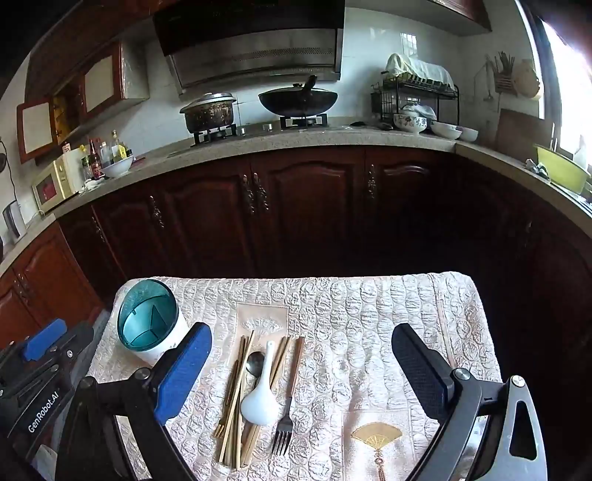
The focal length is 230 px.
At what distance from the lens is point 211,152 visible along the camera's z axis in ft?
2.136

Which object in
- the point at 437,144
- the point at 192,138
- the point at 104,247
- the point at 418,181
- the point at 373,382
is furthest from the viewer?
the point at 192,138

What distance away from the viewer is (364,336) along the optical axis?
1.205 feet

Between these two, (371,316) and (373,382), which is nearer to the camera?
(373,382)

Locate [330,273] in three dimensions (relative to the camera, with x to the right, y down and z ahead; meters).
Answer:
(0.142, 0.048, 1.007)

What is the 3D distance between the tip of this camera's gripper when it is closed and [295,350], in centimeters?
26.2

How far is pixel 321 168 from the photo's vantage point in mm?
730

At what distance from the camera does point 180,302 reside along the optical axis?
43.3cm

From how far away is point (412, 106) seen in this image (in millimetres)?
827

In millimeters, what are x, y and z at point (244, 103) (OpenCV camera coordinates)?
(-294, -865, 993)

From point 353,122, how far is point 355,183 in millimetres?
593

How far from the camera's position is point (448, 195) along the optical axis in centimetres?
78.3

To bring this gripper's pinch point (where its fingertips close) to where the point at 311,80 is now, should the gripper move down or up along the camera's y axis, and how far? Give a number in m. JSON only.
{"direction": "up", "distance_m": 0.587}

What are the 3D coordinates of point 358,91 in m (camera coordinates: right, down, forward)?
(0.336, -0.953, 0.971)

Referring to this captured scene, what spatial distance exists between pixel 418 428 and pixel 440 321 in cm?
19.4

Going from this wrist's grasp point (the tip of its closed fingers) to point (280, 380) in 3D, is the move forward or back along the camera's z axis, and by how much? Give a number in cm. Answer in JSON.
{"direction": "forward", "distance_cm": 19.4}

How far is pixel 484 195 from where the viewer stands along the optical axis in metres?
0.565

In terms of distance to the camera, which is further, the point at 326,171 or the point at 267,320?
the point at 326,171

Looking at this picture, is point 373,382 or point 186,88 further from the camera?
point 186,88

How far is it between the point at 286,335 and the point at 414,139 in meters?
0.751

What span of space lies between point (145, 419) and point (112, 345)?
512 millimetres

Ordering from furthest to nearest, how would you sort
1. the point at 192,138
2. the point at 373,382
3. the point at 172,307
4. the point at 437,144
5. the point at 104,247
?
the point at 192,138 → the point at 104,247 → the point at 437,144 → the point at 172,307 → the point at 373,382

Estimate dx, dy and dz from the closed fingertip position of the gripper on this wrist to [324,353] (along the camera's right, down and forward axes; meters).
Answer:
(0.042, 0.112, 0.225)

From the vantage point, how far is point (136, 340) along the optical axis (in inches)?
11.40

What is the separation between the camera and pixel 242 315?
41.6 centimetres

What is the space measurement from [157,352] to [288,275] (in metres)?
0.758

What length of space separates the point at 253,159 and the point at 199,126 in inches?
13.25
